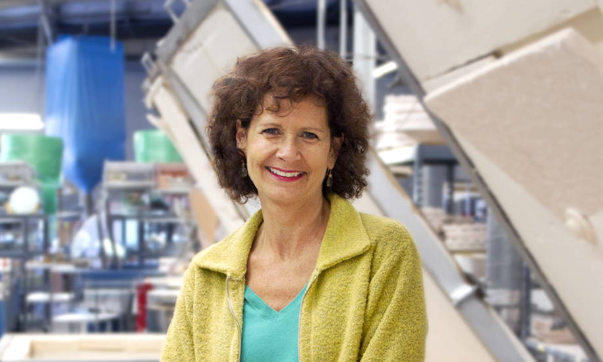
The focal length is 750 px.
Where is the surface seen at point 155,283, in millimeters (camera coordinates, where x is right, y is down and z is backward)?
(-1371, 964, -7046)

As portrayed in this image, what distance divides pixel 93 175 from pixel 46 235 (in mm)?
2332

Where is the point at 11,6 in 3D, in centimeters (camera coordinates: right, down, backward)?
(-537, -322, -1395)

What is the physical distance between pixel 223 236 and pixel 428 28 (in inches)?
163

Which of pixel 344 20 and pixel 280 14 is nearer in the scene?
pixel 344 20

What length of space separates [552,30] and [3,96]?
62.2 ft

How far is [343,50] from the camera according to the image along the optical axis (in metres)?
6.16

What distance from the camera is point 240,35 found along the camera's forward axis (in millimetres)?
2828

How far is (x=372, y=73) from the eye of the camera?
5490mm

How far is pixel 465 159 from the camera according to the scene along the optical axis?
194 centimetres

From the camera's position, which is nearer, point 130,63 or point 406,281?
point 406,281

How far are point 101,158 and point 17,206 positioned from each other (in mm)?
3120

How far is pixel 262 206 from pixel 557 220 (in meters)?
0.60

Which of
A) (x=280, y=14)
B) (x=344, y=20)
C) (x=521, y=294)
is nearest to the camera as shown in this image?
(x=521, y=294)

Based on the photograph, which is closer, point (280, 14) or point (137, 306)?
point (137, 306)

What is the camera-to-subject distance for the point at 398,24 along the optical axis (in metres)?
1.95

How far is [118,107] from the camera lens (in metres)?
12.5

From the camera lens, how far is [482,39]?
161cm

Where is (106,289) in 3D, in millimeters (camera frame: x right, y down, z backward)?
(-2068, 1153, -7972)

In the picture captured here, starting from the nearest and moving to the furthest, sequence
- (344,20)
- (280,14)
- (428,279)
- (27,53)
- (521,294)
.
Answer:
1. (428,279)
2. (521,294)
3. (344,20)
4. (280,14)
5. (27,53)

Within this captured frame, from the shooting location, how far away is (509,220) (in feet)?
6.26

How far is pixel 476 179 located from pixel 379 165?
0.62 m

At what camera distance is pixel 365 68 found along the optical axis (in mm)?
5568
